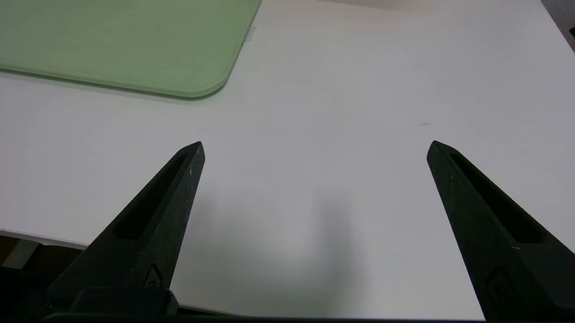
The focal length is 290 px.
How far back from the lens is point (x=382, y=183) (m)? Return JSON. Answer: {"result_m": 0.234}
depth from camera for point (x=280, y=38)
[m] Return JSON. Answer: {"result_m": 0.343}
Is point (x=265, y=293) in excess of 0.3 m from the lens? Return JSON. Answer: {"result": false}
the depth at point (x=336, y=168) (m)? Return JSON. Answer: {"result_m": 0.239}
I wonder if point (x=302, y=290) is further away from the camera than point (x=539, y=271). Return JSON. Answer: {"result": true}
